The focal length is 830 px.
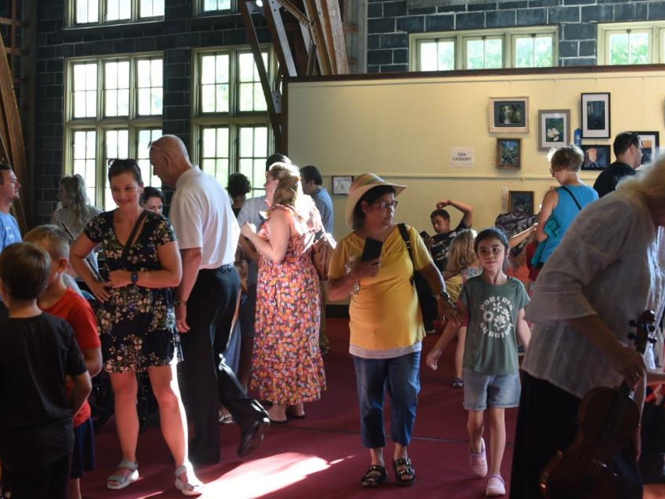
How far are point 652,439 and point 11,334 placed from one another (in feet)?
7.22

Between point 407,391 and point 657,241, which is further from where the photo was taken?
point 407,391

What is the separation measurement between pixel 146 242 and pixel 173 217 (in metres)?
0.35

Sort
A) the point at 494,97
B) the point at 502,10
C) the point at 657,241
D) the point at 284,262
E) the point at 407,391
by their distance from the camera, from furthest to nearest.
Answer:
the point at 502,10 > the point at 494,97 > the point at 284,262 > the point at 407,391 > the point at 657,241

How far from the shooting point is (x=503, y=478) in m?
4.28

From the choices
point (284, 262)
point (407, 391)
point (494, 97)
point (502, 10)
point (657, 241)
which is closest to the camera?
point (657, 241)

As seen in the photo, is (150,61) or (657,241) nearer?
(657,241)

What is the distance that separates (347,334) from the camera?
8.76 m

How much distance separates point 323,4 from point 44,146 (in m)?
5.79

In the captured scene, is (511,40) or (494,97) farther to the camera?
(511,40)

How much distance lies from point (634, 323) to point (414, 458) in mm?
2472

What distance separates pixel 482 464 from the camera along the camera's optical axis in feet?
13.7

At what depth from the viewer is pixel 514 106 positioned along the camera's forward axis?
9.19m

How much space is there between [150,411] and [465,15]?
7881 millimetres

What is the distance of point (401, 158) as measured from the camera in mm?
9624

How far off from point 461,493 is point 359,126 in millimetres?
6306

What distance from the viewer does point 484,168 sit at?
9.30m

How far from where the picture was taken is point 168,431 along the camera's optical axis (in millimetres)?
3959

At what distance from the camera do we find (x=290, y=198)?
498cm

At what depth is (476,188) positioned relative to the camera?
9326 millimetres

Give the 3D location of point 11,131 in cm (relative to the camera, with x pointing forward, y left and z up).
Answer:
(1015, 395, 145)

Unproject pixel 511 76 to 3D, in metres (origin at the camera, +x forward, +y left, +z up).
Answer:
(9.20, -1.98, 1.91)

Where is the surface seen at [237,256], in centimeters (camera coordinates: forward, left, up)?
(568, 65, -5)
